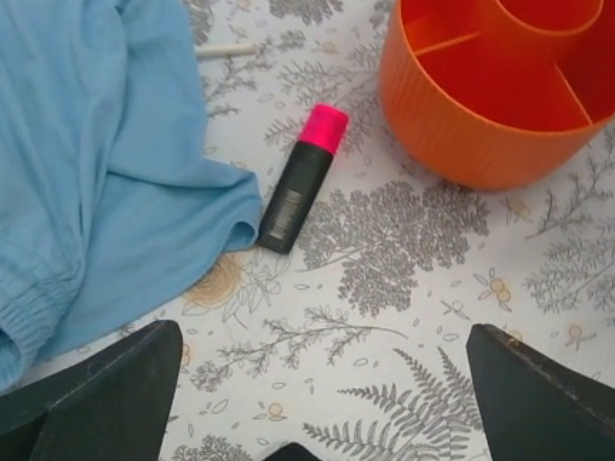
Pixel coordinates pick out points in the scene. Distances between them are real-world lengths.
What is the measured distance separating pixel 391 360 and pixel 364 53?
22.4 cm

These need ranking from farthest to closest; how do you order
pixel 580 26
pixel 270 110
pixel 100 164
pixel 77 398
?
1. pixel 270 110
2. pixel 100 164
3. pixel 580 26
4. pixel 77 398

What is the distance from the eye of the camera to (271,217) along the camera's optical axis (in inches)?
13.94

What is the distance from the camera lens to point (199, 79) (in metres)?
0.39

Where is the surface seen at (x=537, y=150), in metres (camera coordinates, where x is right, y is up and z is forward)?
(0.127, 0.044, 0.307)

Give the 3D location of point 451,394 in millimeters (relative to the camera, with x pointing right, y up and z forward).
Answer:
(88, -100, 333)

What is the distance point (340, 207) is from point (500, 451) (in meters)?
0.26

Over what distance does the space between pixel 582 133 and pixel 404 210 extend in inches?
4.73

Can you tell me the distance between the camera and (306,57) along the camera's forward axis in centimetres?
41.3

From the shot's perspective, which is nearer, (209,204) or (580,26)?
(580,26)

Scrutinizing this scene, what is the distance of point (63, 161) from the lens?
0.35 meters

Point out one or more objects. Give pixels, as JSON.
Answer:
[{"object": "bowl", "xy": [490, 120]}]

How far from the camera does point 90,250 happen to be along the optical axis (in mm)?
341

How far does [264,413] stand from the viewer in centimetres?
32.3

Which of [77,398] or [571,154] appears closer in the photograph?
[77,398]

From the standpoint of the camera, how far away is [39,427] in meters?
0.08

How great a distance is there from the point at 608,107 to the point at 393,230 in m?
0.15

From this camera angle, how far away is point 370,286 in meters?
0.35
